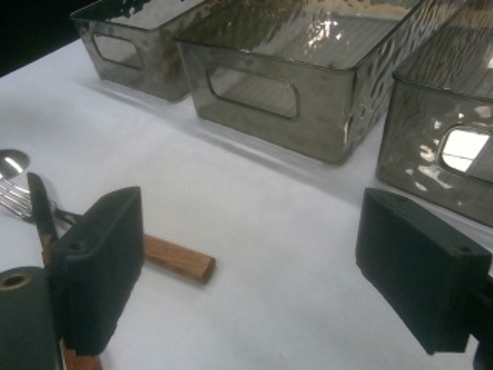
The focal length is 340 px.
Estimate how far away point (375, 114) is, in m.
0.252
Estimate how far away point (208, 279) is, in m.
0.200
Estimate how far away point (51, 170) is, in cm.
30.5
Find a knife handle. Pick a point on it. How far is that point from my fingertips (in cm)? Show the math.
Where the fingertips would meet: pixel (246, 204), depth ≈ 11.2 cm
Knife handle: pixel (185, 261), depth ≈ 20.0 cm
Forward = object depth − fingertip depth = 20.0 − 11.2 = 8.8 cm
Right of the fingertips ≈ -2.9 cm
Down from the fingertips ≈ 3.9 cm
Distance = √(forward² + right² + down²) = √(8.8² + (-2.9)² + 3.9²) = 10.1 cm
